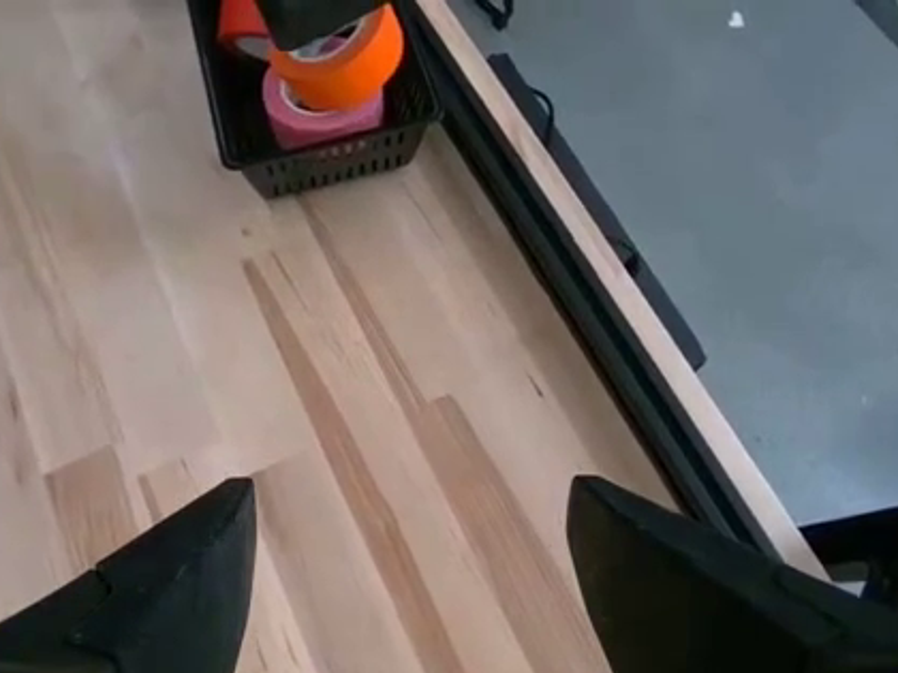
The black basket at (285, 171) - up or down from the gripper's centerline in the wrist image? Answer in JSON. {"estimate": "up"}
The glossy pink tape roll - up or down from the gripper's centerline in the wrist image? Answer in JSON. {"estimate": "up"}
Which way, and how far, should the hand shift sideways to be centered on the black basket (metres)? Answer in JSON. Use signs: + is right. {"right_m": -0.048}
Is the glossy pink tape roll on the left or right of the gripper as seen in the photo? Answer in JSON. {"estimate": "left"}
